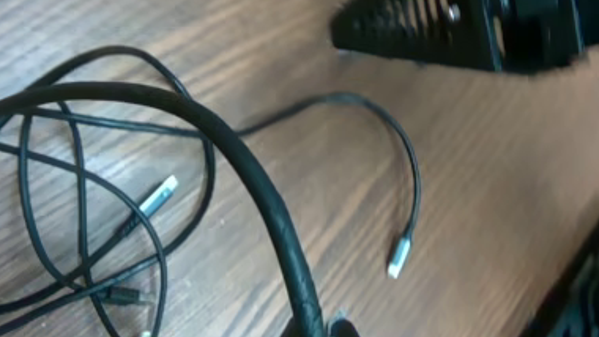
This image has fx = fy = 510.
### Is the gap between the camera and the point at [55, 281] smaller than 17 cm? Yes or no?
no

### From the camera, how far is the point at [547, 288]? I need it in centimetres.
46.4 cm

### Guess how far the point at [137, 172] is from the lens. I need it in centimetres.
30.9 cm

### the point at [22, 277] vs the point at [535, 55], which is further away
the point at [22, 277]

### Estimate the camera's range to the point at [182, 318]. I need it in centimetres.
31.4 cm

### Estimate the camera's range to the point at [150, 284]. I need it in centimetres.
30.7 cm

